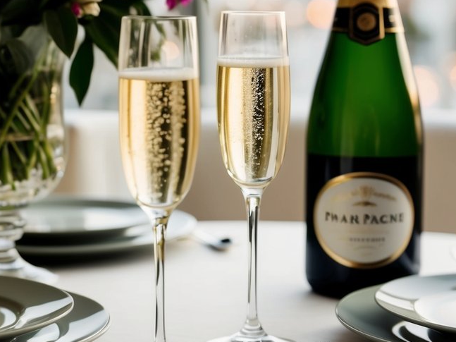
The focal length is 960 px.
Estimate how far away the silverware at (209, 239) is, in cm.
126.1
